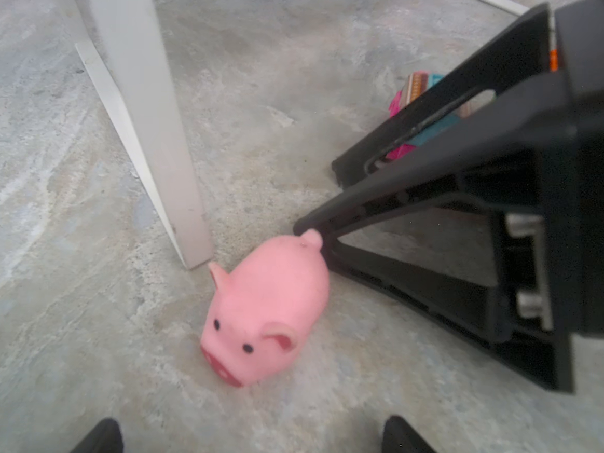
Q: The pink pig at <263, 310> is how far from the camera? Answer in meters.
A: 0.099
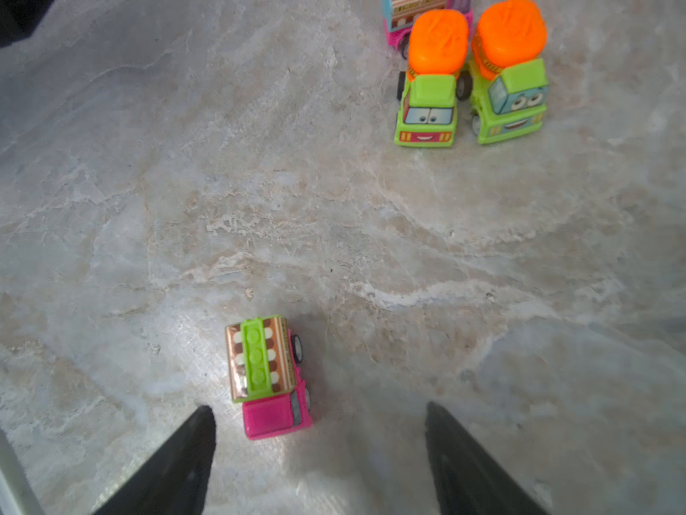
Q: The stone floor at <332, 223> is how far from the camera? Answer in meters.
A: 0.159
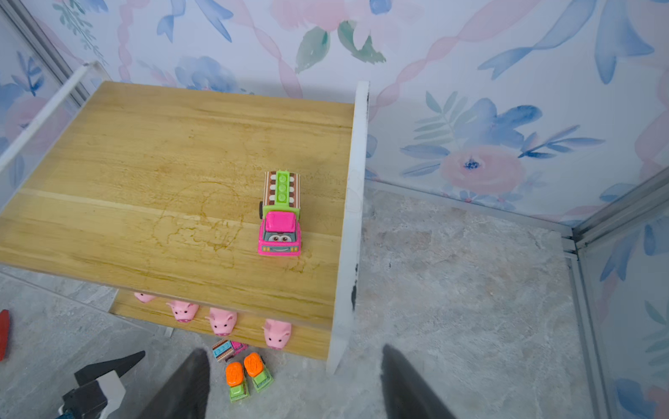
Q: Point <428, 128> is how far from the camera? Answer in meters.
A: 0.543
